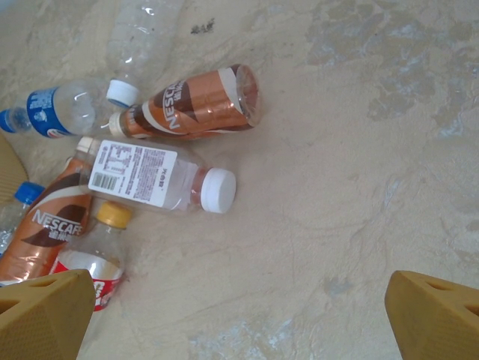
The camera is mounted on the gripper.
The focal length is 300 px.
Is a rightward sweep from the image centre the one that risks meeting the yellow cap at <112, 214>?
no
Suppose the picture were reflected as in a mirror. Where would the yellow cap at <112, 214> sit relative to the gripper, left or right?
right
